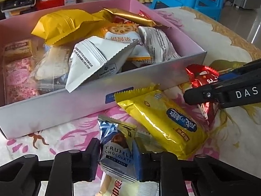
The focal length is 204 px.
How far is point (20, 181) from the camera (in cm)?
6.9
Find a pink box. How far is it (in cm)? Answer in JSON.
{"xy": [52, 106], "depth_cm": 17.9}
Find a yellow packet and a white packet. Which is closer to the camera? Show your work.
Yellow packet: pixel (164, 120), depth ~ 17.3 cm
White packet: pixel (131, 188), depth ~ 13.5 cm
Depths: 13.5 < 17.3
Closer to the camera: white packet
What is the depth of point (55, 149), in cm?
18.4
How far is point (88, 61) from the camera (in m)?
0.19
